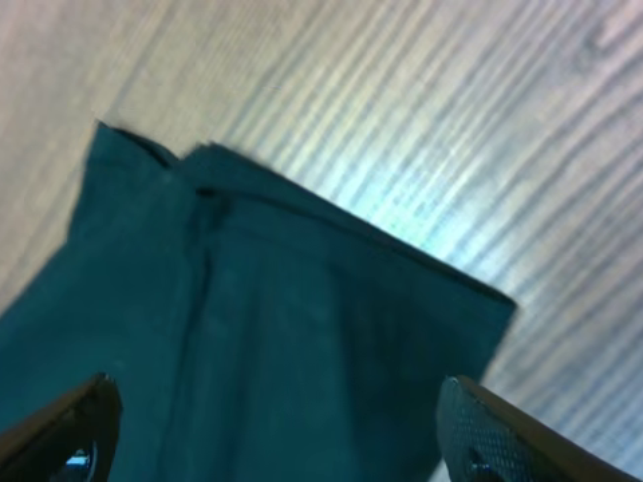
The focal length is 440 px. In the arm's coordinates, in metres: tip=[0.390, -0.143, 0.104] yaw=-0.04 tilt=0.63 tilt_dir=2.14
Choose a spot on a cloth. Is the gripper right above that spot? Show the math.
Cloth: pixel (273, 326)
Spot straight below the gripper: (374, 334)
Gap right in the picture ≈ -0.051 m
Gap up in the picture ≈ 0.001 m
Picture right, in the arm's axes = (cos(yaw), sin(yaw)) = (cos(-0.04), sin(-0.04)) = (0.999, -0.040)
Picture up, in the arm's axes = (-sin(yaw), cos(yaw)) = (0.040, 0.999)
Move = gap right * picture right + gap up * picture up = -0.051 * (0.999, -0.040) + 0.001 * (0.040, 0.999) = (-0.051, 0.003) m
Goal = tip + move = (0.390, -0.143) + (-0.051, 0.003) = (0.339, -0.140) m
Distance to move = sqrt((-0.051)^2 + 0.003^2) = 0.051 m
Lined up (within 0.02 m)? 0.051 >= 0.02, so no
